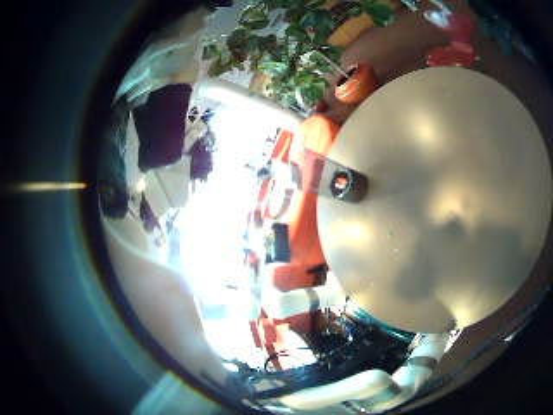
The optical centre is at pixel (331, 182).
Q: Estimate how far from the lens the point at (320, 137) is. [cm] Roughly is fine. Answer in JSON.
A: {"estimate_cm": 166}
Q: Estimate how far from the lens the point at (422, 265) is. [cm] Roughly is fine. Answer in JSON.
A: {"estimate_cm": 23}
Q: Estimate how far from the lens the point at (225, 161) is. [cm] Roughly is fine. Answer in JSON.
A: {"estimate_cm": 373}
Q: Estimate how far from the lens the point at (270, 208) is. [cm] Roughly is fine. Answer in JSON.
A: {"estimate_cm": 239}
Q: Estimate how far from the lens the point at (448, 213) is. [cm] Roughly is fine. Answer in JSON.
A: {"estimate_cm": 23}
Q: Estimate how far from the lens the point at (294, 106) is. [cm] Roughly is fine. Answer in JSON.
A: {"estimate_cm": 344}
